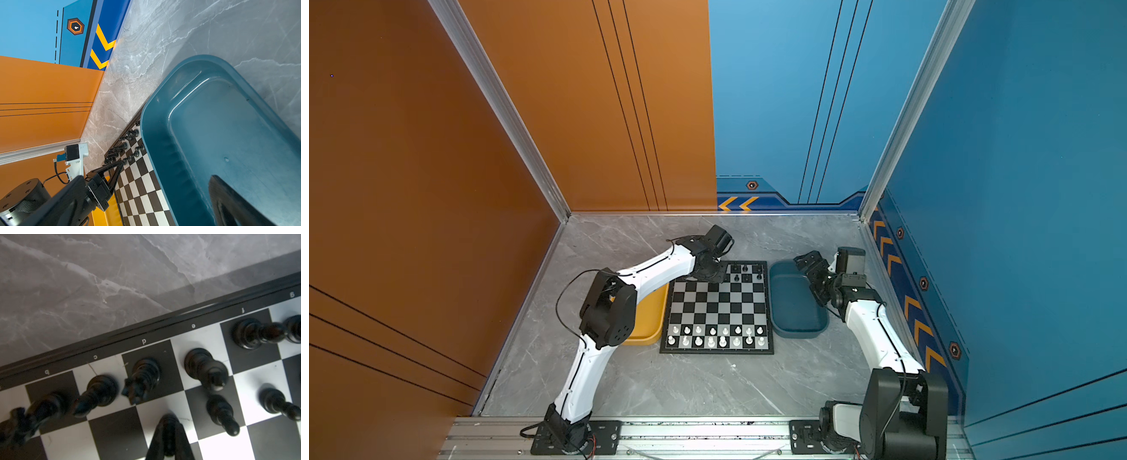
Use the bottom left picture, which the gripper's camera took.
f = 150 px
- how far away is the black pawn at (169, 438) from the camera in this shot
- Depth: 8.5 centimetres.
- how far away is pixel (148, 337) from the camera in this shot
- Depth: 10.5 centimetres.
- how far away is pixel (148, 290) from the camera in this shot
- Depth: 12.4 centimetres.
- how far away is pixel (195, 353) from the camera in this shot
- Depth: 9.4 centimetres.
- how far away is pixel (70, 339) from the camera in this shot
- Depth: 13.5 centimetres.
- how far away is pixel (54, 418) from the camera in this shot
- Depth: 11.2 centimetres.
